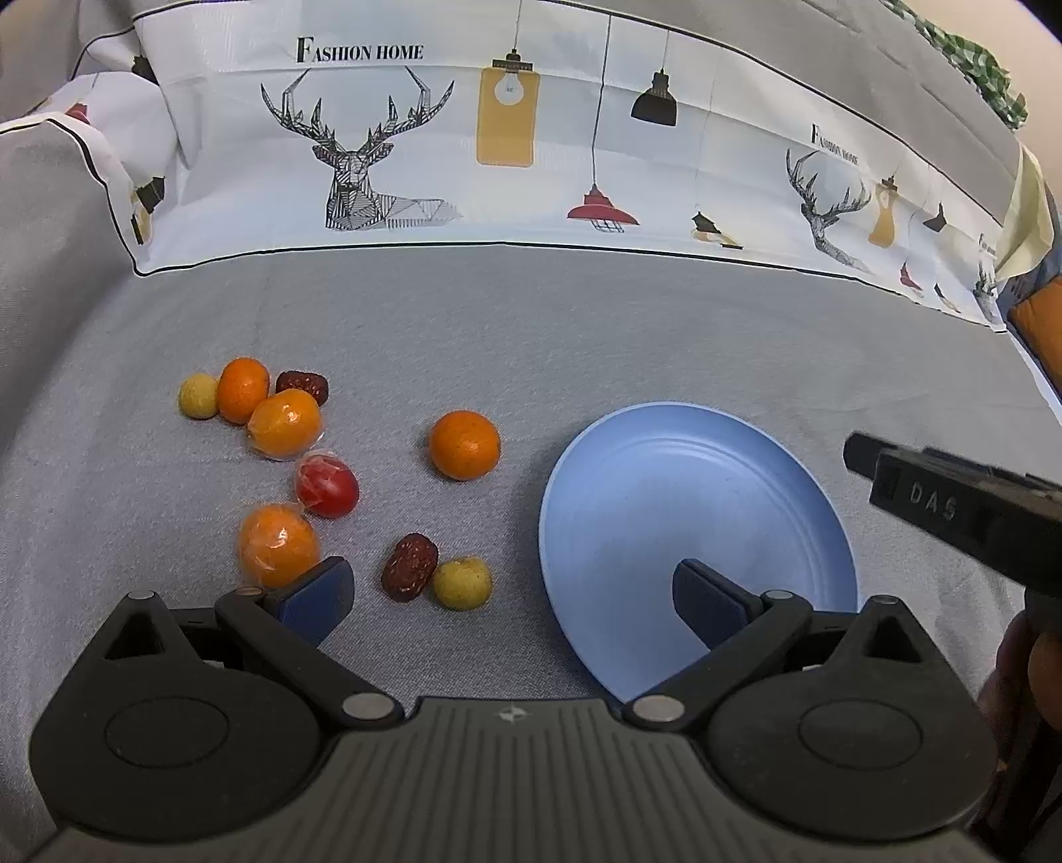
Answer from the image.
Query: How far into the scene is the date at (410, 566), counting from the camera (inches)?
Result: Around 8.7 inches
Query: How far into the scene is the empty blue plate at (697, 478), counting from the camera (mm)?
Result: Around 295 millimeters
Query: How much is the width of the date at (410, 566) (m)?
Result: Around 0.023 meters
